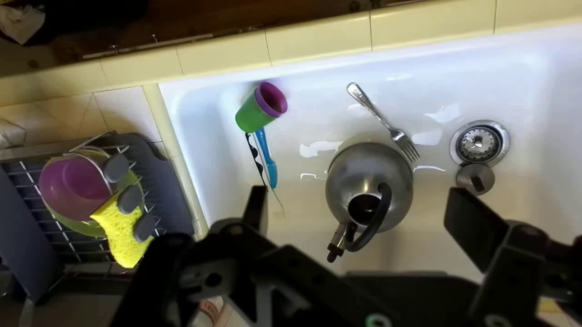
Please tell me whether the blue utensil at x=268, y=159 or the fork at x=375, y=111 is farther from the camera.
the blue utensil
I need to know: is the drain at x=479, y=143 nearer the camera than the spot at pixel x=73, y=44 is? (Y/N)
Y
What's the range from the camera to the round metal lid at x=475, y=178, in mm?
around 688 mm
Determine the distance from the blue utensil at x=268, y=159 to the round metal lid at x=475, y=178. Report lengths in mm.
around 454 mm
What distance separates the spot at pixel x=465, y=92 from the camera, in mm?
around 639 mm
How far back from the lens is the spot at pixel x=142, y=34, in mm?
around 1590 mm
